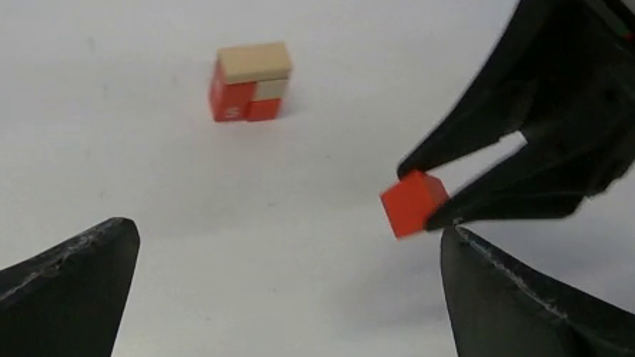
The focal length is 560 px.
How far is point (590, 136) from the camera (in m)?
0.24
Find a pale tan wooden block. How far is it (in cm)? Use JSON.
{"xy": [261, 60], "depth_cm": 47.4}
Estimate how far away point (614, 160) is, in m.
0.26
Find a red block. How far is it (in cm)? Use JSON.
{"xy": [417, 194], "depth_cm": 30.0}
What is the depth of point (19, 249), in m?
0.42
